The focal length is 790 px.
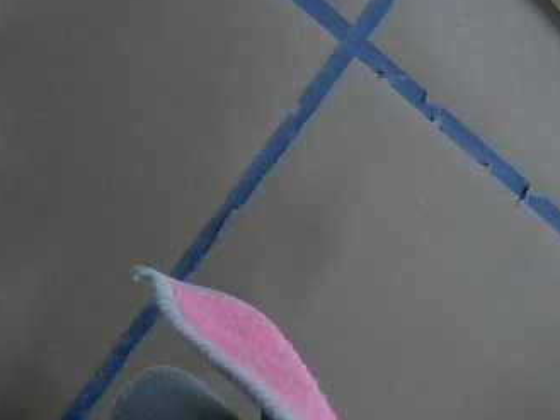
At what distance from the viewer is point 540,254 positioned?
0.435 meters

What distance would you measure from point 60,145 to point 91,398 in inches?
4.86

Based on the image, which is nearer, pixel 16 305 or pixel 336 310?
pixel 16 305

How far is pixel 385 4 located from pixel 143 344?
0.205 metres

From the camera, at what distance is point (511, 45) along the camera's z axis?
1.357 ft

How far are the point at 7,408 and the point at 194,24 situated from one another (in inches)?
7.96

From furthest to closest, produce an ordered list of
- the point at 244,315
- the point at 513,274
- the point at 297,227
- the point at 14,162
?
1. the point at 513,274
2. the point at 297,227
3. the point at 14,162
4. the point at 244,315

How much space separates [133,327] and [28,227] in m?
0.069

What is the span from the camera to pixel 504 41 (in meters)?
0.413

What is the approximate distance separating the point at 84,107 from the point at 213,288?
10.5cm

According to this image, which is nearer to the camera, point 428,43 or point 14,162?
point 14,162

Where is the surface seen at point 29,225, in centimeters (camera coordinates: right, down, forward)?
(-11.5, 0.7, 36.7)

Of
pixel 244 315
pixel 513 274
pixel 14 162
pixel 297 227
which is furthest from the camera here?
pixel 513 274

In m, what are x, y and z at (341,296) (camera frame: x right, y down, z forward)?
(0.032, 0.045, 0.410)

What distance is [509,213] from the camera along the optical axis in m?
0.427

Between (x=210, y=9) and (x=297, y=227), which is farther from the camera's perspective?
(x=297, y=227)

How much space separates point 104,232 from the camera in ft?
1.233

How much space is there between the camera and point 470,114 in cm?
41.3

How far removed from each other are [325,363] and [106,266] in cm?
12.5

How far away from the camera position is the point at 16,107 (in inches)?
14.14

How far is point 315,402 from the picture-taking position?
0.197 m

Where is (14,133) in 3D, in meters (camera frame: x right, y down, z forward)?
(-0.119, -0.034, 0.360)

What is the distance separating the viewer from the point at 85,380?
38.3 cm
